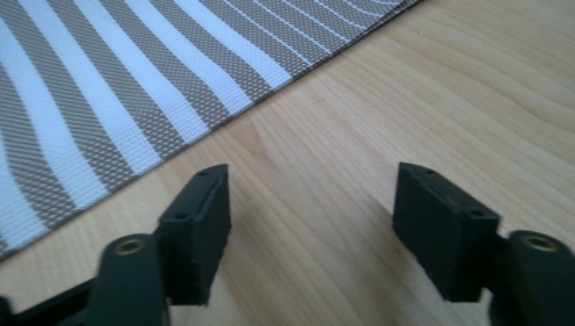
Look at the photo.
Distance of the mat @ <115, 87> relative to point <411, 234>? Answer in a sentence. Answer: In the real scene, point <411, 234> and the mat @ <115, 87> are separated by 0.141 meters, point to point.
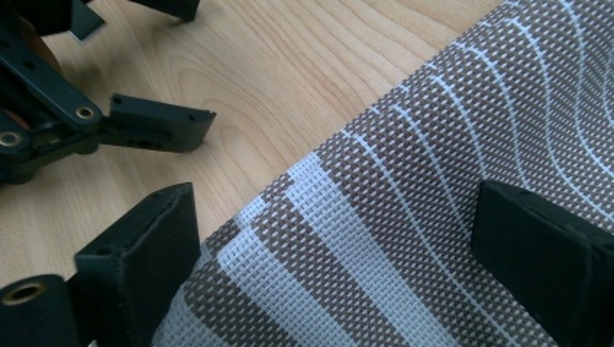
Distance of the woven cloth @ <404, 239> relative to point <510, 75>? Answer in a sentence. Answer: In the real scene, point <510, 75> and the woven cloth @ <404, 239> are separated by 0.060 meters, point to point.
